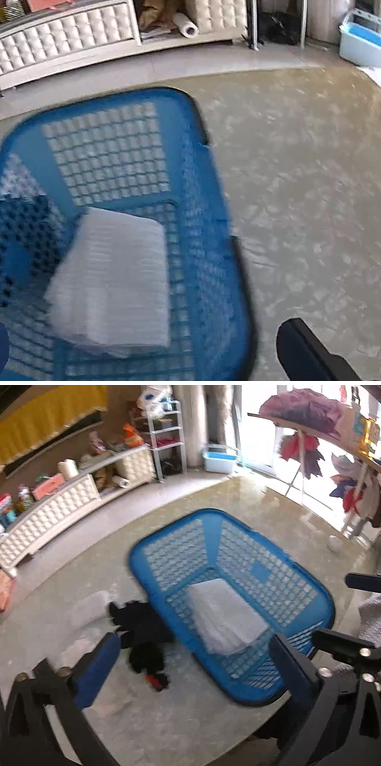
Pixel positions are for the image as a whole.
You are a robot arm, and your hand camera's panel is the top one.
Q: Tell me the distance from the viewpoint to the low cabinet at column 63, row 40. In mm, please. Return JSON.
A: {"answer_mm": 1298}
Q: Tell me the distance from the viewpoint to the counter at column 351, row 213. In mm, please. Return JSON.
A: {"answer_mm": 310}
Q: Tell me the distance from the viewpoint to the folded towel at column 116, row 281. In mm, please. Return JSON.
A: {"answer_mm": 252}
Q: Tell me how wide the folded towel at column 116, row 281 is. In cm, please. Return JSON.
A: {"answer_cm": 9.5}
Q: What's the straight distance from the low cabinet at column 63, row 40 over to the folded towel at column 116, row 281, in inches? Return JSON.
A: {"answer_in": 57.0}
